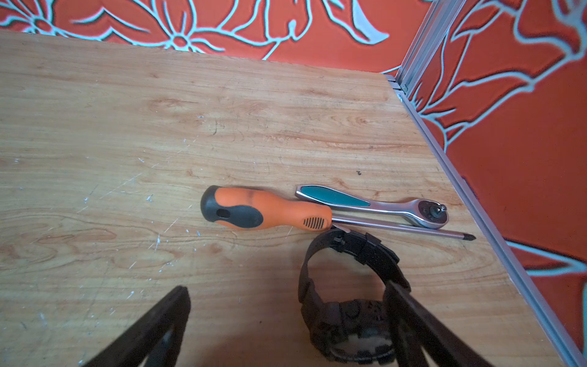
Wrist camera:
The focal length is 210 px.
What's the range from the camera to the counter at x=159, y=127? -> Around 24.8 centimetres
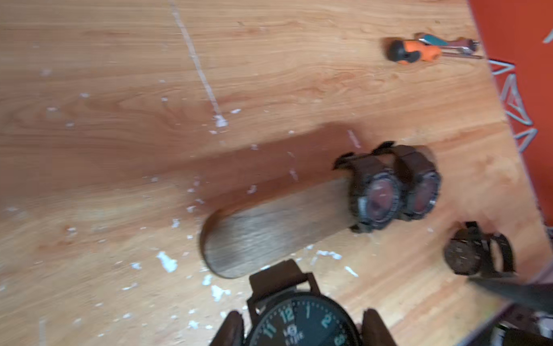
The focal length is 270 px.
What's the range from the camera to the stand at x=273, y=226? -> Around 21.1 centimetres
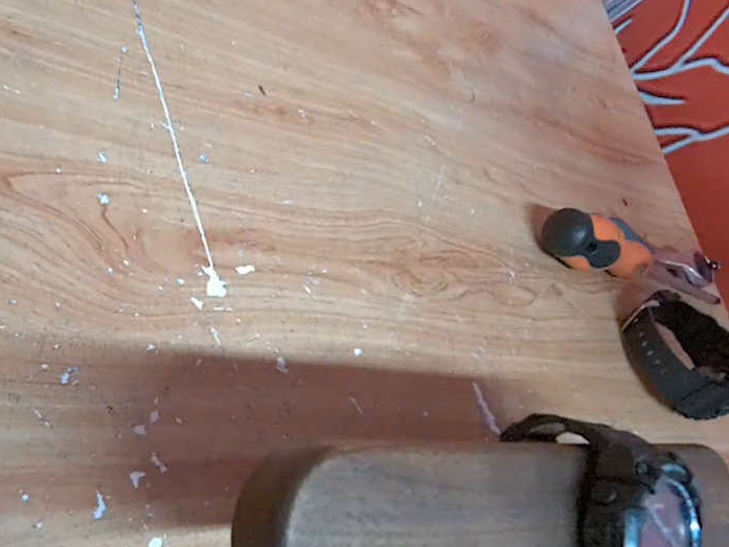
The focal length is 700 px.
What's the range from the camera to the spot at pixel x=438, y=460? -> Around 21.2 centimetres
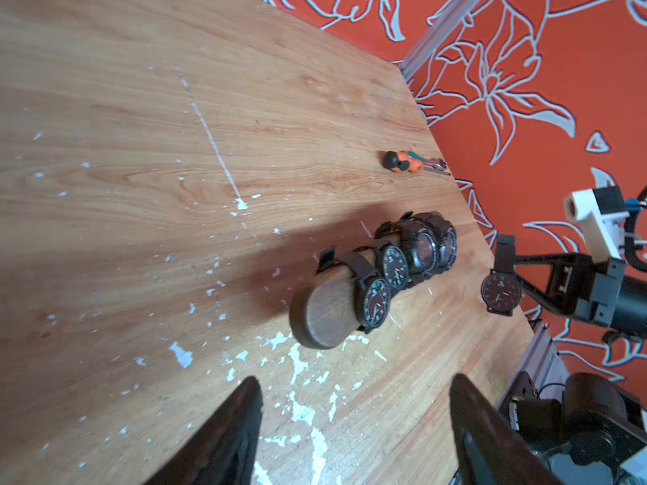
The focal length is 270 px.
What's the range from the camera to the watch at x=501, y=293? -> Around 30.1 centimetres
